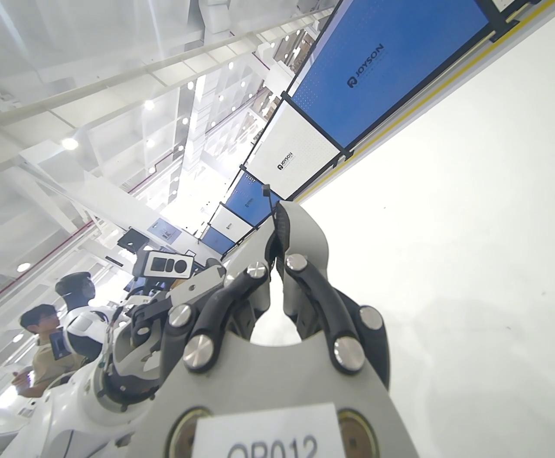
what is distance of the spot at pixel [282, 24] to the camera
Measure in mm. About 5014 millimetres.
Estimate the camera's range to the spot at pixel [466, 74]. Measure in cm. Somewhere near 129.1 centimetres.
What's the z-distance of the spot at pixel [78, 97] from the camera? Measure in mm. Its depth is about 2752 millimetres.
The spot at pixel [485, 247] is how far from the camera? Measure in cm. Looks like 15.9 centimetres.
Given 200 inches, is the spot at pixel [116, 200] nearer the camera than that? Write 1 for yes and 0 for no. 1
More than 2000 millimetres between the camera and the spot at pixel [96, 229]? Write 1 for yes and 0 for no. 1
